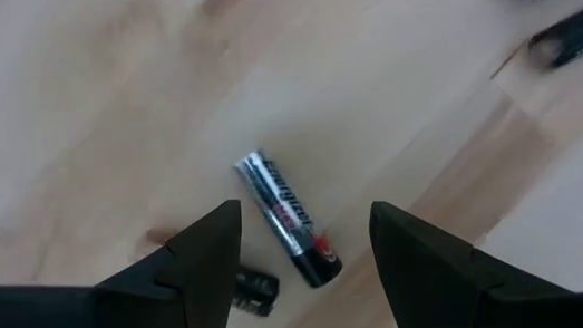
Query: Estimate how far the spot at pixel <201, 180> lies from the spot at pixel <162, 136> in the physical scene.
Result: 2.1 centimeters
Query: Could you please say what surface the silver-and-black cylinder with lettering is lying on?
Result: On a wooden surface
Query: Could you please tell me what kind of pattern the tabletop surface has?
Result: Wood grain
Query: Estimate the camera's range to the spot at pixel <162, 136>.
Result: 12.9 centimeters
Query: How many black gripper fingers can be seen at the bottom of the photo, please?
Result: There are two gripper fingers.
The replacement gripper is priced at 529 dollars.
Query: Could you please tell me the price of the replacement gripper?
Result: The replacement gripper is priced at 529 dollars.
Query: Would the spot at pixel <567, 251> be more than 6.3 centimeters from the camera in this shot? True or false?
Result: true
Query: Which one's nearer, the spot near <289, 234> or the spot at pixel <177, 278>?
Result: the spot at pixel <177, 278>
